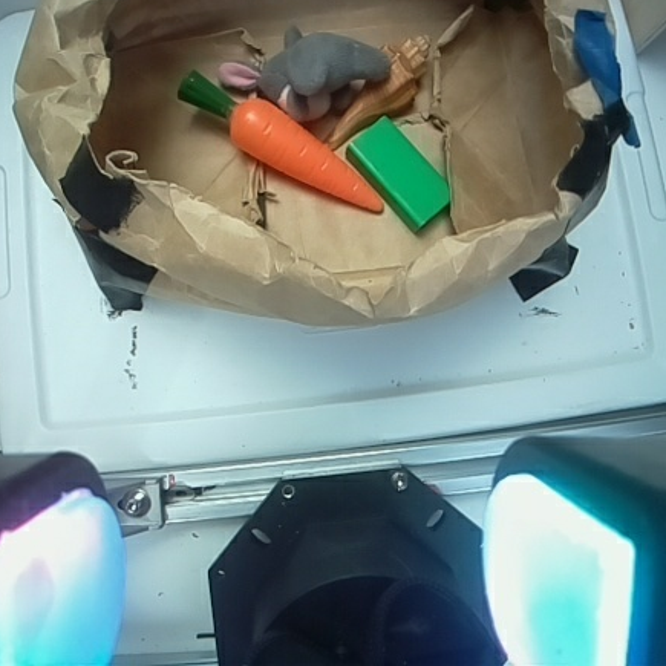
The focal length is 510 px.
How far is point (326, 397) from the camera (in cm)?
28.2
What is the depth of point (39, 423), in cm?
28.7
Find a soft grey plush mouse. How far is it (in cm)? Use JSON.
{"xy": [316, 63], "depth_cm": 24.2}
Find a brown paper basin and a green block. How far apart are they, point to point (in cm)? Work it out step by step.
Brown paper basin: at (280, 277), depth ≈ 16.5 cm
Green block: at (401, 172), depth ≈ 27.5 cm
Gap across the image ≈ 9.1 cm
Depth gap = 27.5 - 16.5 = 11.0 cm
Total distance = sqrt(gap across the image^2 + depth gap^2) = sqrt(9.1^2 + 11.0^2) = 14.3 cm
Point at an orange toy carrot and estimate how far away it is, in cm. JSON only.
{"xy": [299, 149], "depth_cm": 26.9}
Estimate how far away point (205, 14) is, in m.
0.302
